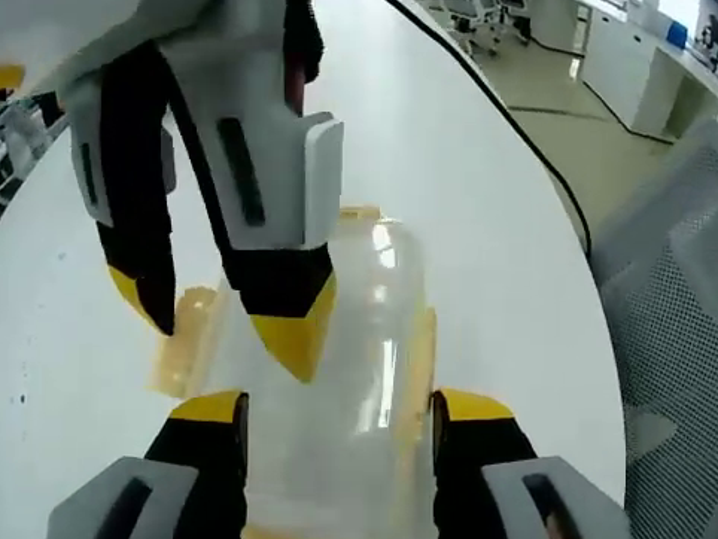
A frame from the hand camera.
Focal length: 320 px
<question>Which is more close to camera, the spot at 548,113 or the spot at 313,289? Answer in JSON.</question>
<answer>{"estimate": "spot at 313,289"}</answer>
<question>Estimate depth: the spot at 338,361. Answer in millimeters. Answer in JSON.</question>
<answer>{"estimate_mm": 204}</answer>
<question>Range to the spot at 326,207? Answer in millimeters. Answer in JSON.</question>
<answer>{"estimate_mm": 77}</answer>
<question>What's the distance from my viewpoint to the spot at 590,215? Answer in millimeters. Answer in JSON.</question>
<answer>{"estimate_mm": 1197}</answer>
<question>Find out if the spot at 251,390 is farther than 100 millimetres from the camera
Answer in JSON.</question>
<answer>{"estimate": true}</answer>
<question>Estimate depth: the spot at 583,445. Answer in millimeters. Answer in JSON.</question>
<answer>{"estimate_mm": 148}</answer>
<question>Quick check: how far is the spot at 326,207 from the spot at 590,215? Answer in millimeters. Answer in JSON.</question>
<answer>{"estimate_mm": 1598}</answer>
